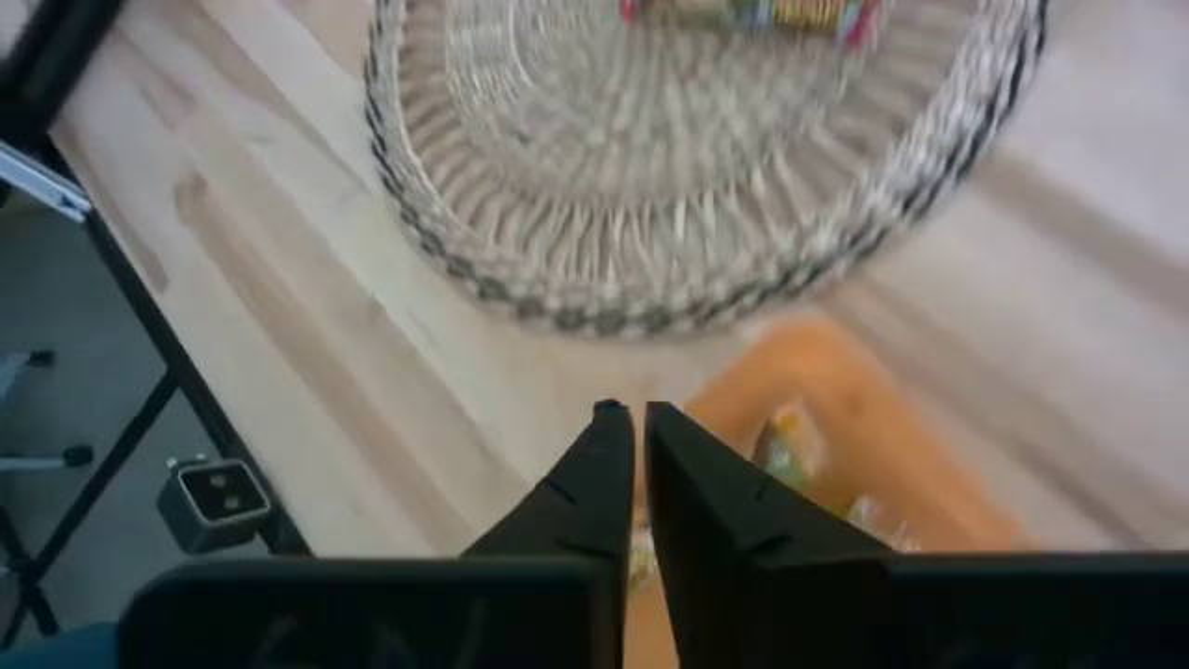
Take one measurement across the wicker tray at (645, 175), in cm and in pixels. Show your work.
Physical span ≈ 32.1 cm
Edge pixels: (378, 168), (968, 168)
Span in pixels = 968 − 378 = 590 px
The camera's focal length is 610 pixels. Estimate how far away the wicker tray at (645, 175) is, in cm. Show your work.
Depth = focal length × physical span / span in pixels = 610 × 32.1 / 590 = 33.2 cm
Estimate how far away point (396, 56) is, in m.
0.38
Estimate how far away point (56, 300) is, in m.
1.98
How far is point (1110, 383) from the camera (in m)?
0.23
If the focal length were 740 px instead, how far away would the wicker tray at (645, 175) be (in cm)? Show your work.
Depth = focal length × physical span / span in pixels = 740 × 32.1 / 590 = 40.3 cm
